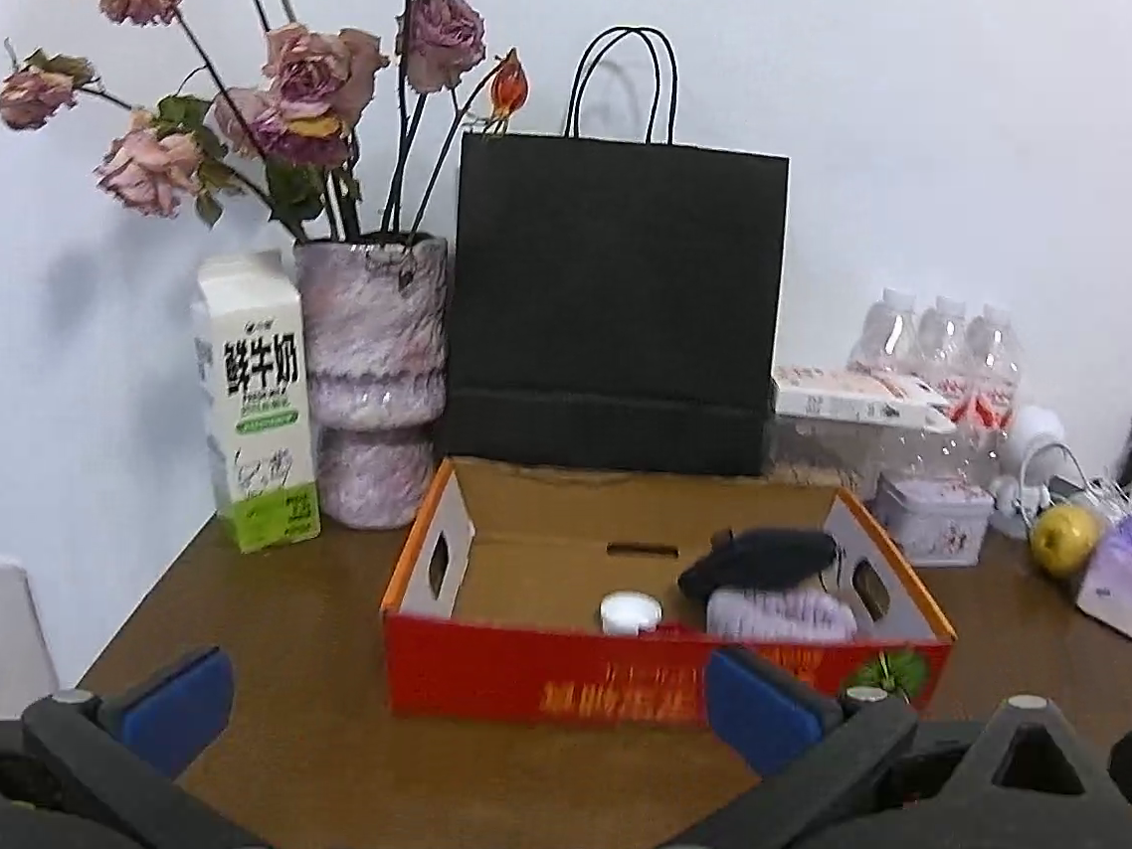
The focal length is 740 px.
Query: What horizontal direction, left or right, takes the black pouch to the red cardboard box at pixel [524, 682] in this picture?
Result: left
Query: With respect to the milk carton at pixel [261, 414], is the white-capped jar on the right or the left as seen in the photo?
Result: right
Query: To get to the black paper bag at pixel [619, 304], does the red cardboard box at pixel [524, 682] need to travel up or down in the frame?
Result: up
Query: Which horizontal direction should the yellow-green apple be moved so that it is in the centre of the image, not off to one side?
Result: left
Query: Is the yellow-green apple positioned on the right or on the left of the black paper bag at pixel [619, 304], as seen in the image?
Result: right
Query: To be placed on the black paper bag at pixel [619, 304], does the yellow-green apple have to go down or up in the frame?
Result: up
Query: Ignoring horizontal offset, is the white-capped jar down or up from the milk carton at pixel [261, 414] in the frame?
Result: down
